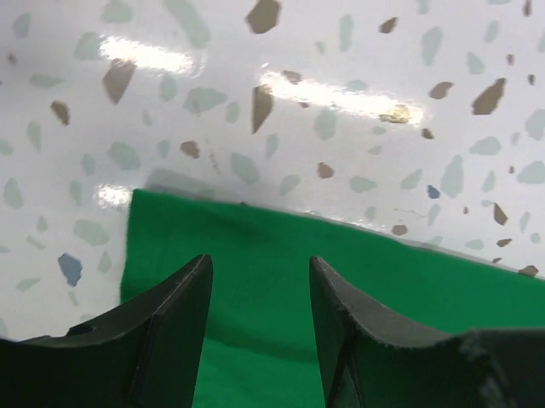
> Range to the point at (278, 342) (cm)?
I'd say 22.9 cm.
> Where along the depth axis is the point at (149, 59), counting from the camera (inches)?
The depth is 6.6 in.
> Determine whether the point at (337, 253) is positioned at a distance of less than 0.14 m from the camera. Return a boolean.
false
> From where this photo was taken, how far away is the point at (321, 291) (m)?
The camera is 0.110 m from the point at (321, 291).
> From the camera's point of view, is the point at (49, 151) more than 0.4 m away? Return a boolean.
false
